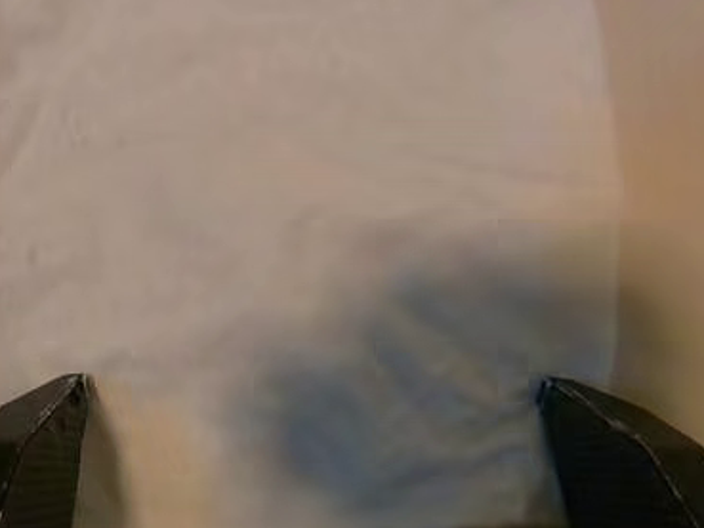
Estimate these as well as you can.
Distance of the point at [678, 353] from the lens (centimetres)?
Depth: 11.0 centimetres.
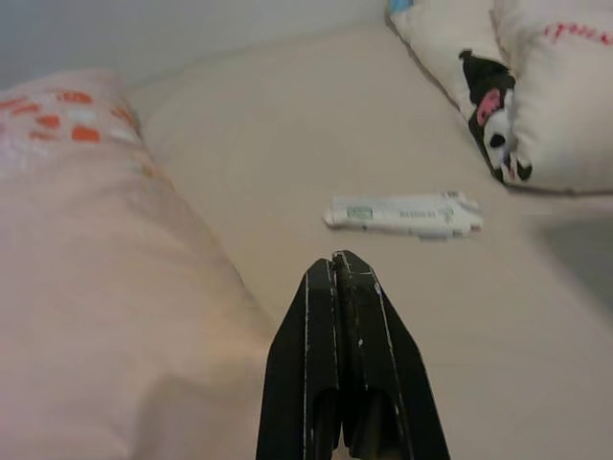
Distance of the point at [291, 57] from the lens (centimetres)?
Depth: 77.1 centimetres.
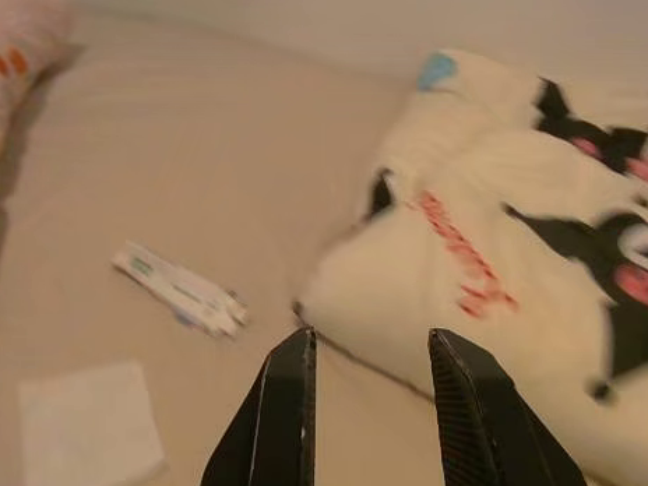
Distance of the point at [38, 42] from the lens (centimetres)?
Depth: 73.3 centimetres.
